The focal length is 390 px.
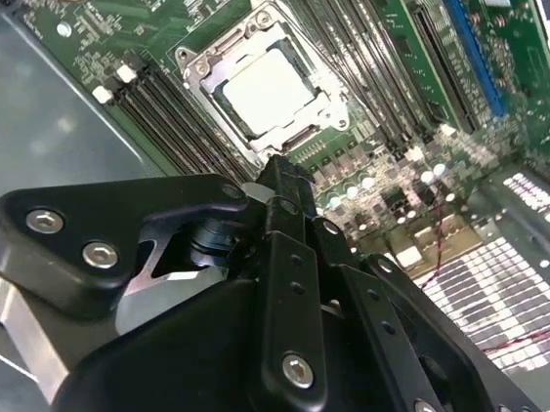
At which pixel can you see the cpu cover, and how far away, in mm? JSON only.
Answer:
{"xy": [204, 64], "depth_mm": 226}

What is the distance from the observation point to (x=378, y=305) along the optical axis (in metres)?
0.090

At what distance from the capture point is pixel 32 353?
65mm

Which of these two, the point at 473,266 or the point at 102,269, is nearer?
the point at 102,269

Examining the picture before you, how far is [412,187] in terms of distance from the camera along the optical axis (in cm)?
28.4

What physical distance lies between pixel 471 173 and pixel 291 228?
0.213 meters

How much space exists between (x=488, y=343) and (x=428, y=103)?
0.143 metres

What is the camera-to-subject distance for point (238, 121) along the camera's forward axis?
248 millimetres

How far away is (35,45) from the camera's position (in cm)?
21.8

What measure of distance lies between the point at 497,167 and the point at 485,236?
0.051 m

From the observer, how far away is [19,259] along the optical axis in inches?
2.49

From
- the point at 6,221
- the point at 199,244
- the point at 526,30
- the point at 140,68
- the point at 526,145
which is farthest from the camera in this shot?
the point at 526,145

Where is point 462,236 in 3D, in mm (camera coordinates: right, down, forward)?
(133, 22, 279)

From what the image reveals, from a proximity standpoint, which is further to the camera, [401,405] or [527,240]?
[527,240]

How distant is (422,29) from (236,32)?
0.106m

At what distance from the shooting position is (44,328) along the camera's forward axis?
0.062 meters

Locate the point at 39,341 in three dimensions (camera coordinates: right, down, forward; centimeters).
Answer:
(-3.9, 2.3, 6.3)

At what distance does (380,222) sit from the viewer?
29.7cm
